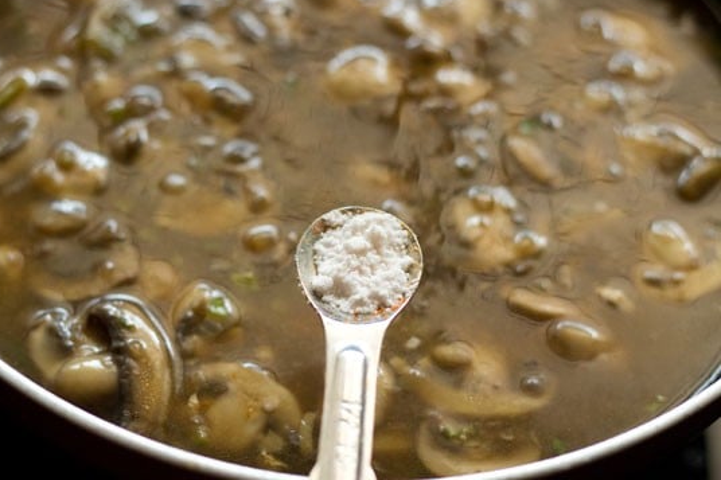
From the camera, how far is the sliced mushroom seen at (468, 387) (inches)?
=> About 15.7 in
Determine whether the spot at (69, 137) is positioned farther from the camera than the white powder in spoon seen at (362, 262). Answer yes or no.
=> Yes
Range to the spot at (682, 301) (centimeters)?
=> About 41.6 cm
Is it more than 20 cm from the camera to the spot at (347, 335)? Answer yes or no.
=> Yes
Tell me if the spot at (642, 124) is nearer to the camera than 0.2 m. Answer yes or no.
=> No
